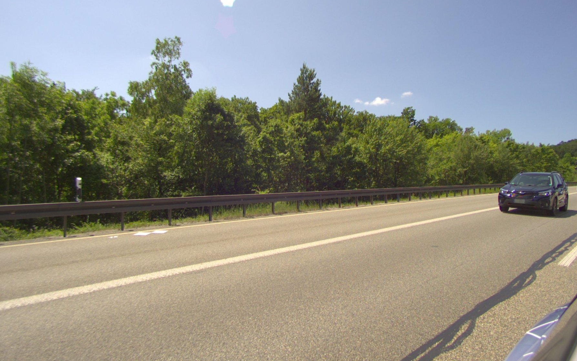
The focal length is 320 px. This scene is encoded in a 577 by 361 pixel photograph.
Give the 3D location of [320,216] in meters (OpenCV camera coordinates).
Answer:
(1.10, 1.20, 11.18)

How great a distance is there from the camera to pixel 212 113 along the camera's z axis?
18.7 m

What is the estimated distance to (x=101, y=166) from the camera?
52.3ft

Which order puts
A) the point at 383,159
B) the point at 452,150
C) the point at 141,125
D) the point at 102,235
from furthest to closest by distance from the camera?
1. the point at 452,150
2. the point at 383,159
3. the point at 141,125
4. the point at 102,235

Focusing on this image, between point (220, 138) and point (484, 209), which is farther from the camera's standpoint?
point (220, 138)

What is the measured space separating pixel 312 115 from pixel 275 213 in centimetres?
1604

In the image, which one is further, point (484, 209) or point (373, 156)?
point (373, 156)

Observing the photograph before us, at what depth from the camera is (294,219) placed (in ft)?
34.3

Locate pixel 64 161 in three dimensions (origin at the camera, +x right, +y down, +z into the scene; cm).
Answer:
(-1039, -83, 1459)

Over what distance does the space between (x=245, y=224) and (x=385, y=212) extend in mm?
6048

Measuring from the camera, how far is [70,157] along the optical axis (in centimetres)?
1495

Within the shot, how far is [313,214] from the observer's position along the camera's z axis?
11820 millimetres

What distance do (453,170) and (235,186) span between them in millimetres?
36066

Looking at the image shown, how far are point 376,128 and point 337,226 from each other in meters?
20.9

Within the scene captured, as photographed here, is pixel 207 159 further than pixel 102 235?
Yes

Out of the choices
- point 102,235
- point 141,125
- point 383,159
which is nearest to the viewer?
point 102,235

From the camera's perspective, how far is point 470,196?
21631 mm

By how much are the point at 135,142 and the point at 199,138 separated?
3.74 m

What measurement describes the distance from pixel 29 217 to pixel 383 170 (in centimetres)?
2510

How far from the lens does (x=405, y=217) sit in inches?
433

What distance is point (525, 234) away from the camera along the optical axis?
8.45 meters

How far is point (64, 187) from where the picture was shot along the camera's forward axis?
1635 cm

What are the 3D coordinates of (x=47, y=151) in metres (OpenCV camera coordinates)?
(-11.18, -1.29, 14.50)
